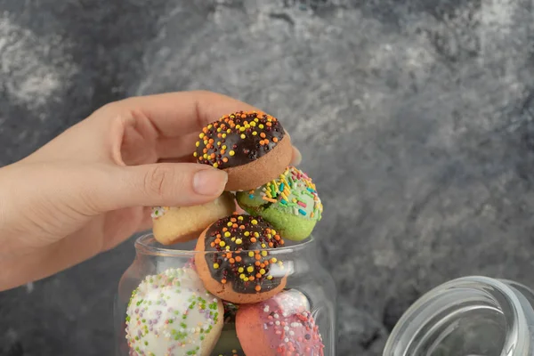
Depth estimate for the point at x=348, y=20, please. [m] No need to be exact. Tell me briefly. The depth of the point at x=348, y=20 is 0.55 m.
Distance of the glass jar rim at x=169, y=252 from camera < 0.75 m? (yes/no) Yes
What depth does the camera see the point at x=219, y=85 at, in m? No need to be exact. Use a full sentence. The range from the camera to the point at x=219, y=85 is 0.57 m.
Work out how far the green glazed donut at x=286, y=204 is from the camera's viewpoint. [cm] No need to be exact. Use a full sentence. From the lens, the green glazed donut at x=286, y=204 is about 43 cm away.
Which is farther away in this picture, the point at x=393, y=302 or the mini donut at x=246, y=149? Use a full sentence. In this photo, of the point at x=393, y=302 and the mini donut at x=246, y=149, the more distant one is the point at x=393, y=302.
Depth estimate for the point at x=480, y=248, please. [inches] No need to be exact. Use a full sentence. In camera coordinates, the point at x=480, y=248 has a depth of 22 in.
